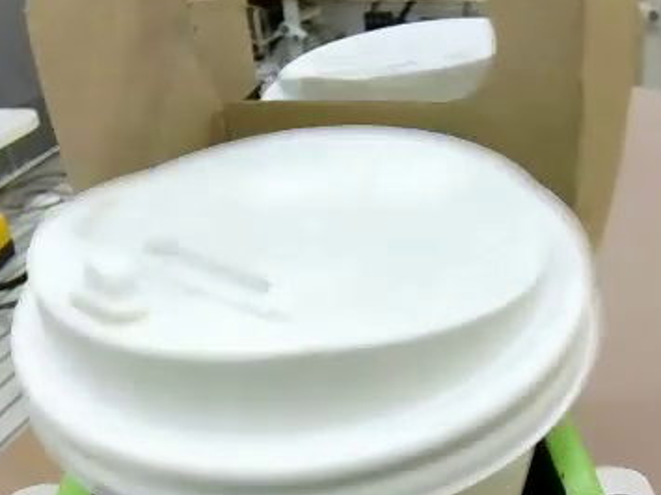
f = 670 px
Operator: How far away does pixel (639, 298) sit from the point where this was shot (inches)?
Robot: It's about 14.1 in away.
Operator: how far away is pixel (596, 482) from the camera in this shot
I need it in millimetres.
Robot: It's about 105 mm away.
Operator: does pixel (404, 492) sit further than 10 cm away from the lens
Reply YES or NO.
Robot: NO
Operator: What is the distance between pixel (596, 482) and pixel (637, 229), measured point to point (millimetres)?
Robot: Around 357 mm, point to point.
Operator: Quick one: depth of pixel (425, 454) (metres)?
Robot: Close to 0.072 m.
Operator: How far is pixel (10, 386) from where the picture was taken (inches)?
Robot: It's roughly 22.3 in from the lens.
